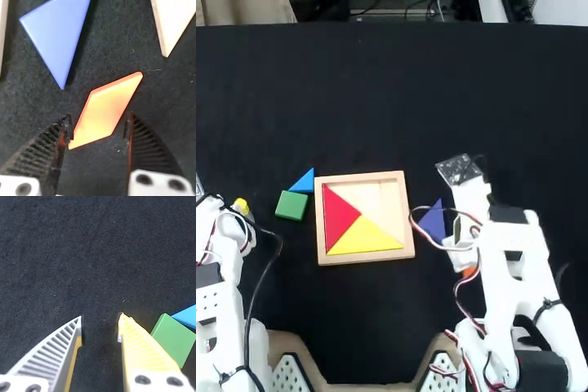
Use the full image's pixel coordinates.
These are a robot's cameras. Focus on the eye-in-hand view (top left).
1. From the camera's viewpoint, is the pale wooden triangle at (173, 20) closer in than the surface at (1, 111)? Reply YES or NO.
YES
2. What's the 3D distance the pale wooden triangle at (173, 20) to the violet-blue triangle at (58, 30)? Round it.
7 cm
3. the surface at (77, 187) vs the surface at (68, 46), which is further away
The surface at (77, 187)
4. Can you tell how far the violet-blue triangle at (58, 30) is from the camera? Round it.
11 cm
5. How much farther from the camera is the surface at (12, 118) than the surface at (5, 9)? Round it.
3 cm
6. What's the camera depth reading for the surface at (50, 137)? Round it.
10 cm
